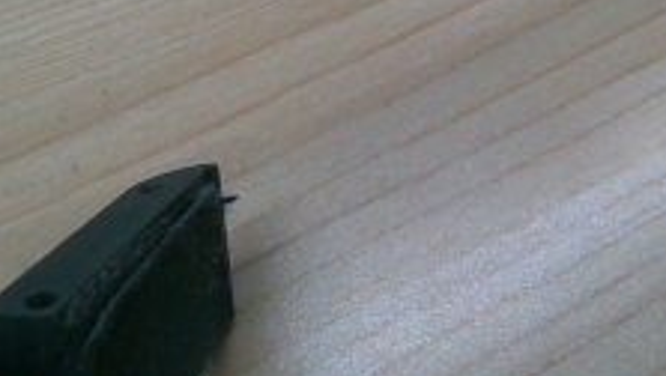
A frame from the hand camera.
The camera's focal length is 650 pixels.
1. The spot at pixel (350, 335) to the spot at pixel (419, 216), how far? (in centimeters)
approx 2.2 cm
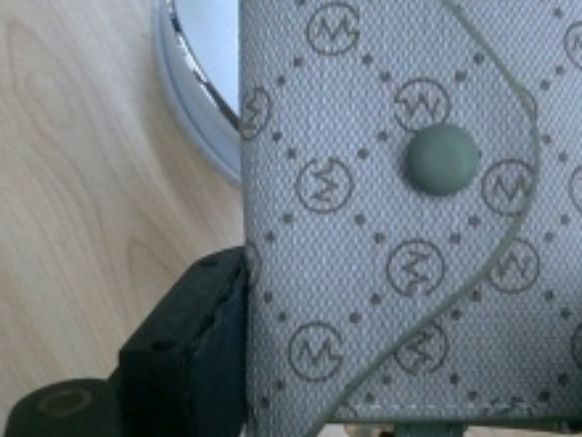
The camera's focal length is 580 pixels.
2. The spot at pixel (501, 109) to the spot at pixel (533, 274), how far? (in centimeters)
approx 2.5 cm
